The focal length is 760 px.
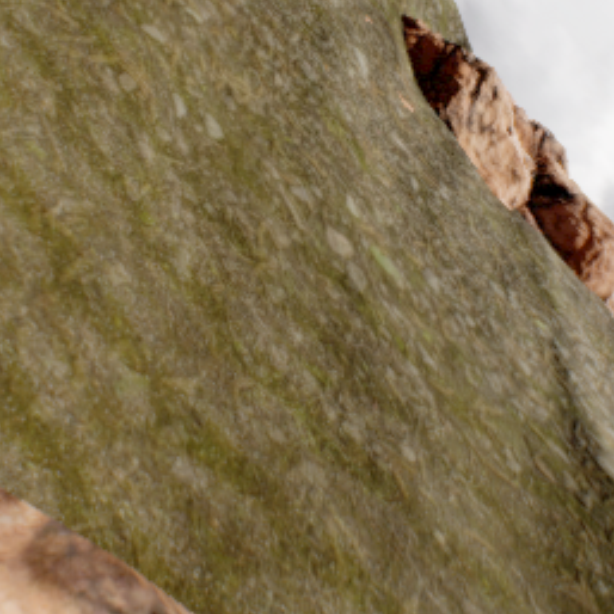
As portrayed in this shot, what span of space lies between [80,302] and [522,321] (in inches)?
976

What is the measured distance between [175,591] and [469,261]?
2572 cm

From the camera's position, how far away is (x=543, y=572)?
21047 millimetres

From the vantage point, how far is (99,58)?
19.2 metres

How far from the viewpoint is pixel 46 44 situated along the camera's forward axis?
17.3m

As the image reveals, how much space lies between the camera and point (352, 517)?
54.6 feet

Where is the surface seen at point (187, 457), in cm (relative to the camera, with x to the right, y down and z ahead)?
(-203, 241, 1423)

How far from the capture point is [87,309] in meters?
14.2

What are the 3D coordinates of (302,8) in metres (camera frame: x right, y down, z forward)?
(-0.24, -14.97, 36.02)

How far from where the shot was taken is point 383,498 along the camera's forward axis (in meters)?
17.9

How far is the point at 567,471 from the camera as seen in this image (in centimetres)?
2652

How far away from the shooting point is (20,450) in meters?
11.3

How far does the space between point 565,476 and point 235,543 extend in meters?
15.7

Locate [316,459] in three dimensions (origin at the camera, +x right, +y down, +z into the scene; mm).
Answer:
(242, 2971, 17089)

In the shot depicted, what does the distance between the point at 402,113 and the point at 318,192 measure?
62.9 feet

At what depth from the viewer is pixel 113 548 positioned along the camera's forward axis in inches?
466

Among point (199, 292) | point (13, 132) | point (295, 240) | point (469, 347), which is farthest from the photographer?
point (469, 347)

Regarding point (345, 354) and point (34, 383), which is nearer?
point (34, 383)

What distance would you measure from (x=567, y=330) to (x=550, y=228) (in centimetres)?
1677

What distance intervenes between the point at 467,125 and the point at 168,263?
40.6 m

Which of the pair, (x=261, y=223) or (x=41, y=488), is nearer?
(x=41, y=488)

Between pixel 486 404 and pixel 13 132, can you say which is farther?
pixel 486 404

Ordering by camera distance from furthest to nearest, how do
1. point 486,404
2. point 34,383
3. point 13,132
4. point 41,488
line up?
point 486,404, point 13,132, point 34,383, point 41,488
